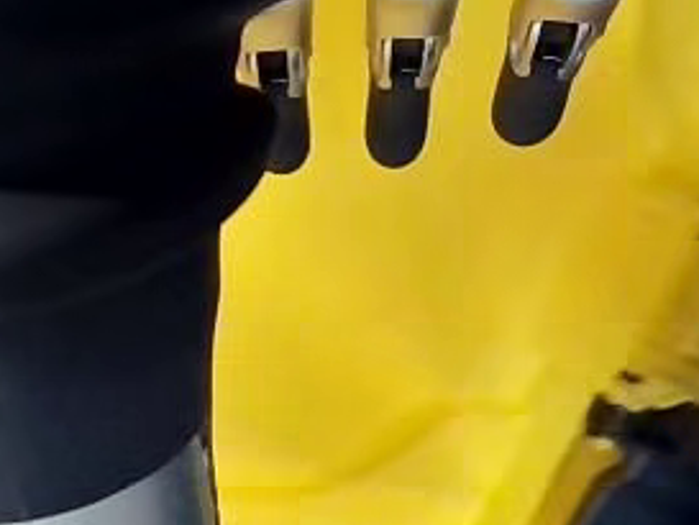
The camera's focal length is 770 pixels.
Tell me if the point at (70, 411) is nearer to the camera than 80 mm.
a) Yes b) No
a
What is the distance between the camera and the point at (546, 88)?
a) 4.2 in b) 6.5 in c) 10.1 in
b
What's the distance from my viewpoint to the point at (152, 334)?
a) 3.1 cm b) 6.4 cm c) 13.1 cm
b
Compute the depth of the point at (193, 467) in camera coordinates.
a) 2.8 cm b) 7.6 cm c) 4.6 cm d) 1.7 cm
b
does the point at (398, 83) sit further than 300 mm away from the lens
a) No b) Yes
a
